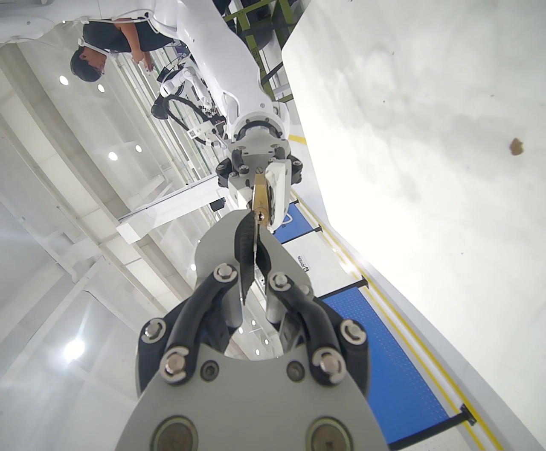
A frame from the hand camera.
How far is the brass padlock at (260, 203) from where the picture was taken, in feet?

About 0.5 feet.

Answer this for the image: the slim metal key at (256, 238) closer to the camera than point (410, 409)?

Yes.

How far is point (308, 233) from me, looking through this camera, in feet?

Maybe 12.3 feet.

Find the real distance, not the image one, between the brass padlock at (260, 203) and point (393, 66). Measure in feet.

Close to 0.8 feet.

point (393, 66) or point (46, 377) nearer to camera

It looks like point (393, 66) is nearer.

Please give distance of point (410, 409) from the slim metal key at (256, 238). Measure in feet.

They're about 7.3 feet apart.

